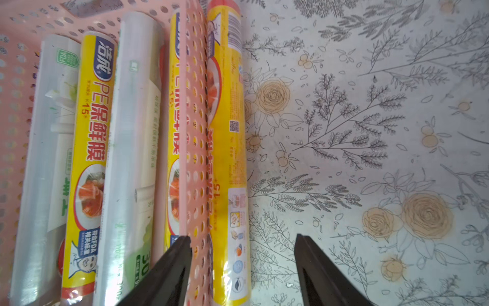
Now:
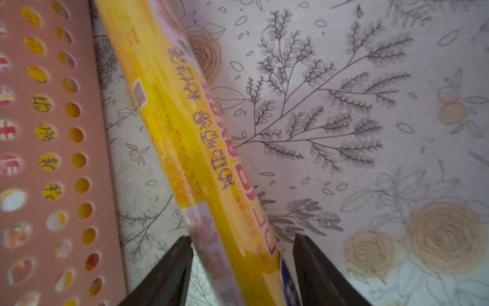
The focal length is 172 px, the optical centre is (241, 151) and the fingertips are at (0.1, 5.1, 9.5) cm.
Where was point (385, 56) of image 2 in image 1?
[390, 105]
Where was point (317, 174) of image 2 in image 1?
[346, 170]
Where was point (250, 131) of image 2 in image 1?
[305, 141]
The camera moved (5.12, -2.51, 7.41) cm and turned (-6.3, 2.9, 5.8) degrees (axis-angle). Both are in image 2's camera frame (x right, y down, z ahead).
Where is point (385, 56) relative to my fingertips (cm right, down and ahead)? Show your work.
Match in image 1: (390, 105)
Lens distortion: small
Corrected for the turn = (390, 105) rotated by (6.3, -2.9, -5.8) degrees = (375, 72)
Parallax in y = 72 - 56 = 16 px
Pixels from centre = 72 - 151 = -79 px
Depth = (focal length * move down - pixels from centre * move ahead) / parallax = (172 * (-2.51) - (-79) * 7.41) / 16 = (-431.72 - (-585.39)) / 16 = 153.67 / 16 = 9.6 cm
Right of the camera: about 8.1 cm
Down from the camera: about -4.9 cm
Offset = (right, down, depth) - fingertips = (8.1, -4.9, 9.6) - (0.1, 5.1, 9.5) = (8.0, -10.0, 0.1) cm
Between the fingers? no
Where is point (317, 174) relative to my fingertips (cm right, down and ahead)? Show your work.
Match in image 1: (346, 170)
Lens distortion: small
Corrected for the turn = (346, 170) rotated by (6.3, -2.9, -5.8) degrees = (335, 141)
Parallax in y = 141 - 174 = -33 px
Pixels from centre = 141 - 151 = -10 px
Depth = (focal length * move down - pixels from centre * move ahead) / parallax = (172 * (-2.51) - (-10) * 7.41) / (-33) = (-431.72 - (-74.1)) / (-33) = -357.62 / (-33) = 10.8 cm
Right of the camera = (x - centre x) * depth / focal length = (317 - 241) * 10.8 / 172 = 4.8 cm
Down from the camera = (y - centre y) * depth / focal length = (174 - 151) * 10.8 / 172 = 1.4 cm
Offset = (right, down, depth) - fingertips = (4.8, 1.4, 10.8) - (0.1, 5.1, 9.5) = (4.7, -3.7, 1.3) cm
Between the fingers? no
